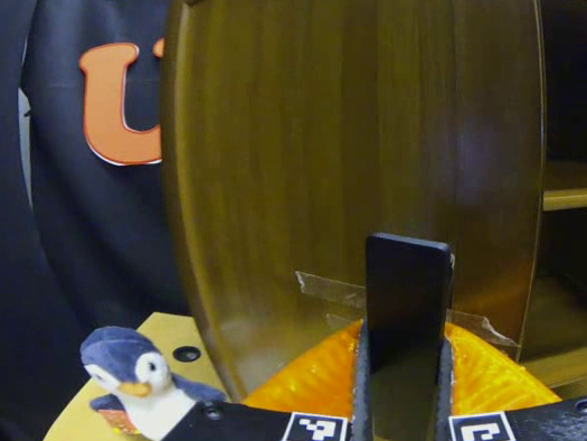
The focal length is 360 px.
proximity winner pixel (x=212, y=123) vs pixel (x=573, y=416): pixel (x=573, y=416)
how much farther pixel (x=442, y=90) is than pixel (x=512, y=81) (inches): 0.9
shallower of pixel (x=207, y=83) and pixel (x=436, y=48): pixel (x=436, y=48)
pixel (x=552, y=20) depth (from camera) (inches): 9.4
true distance pixel (x=212, y=123) to pixel (x=512, y=81) (inches): 7.6
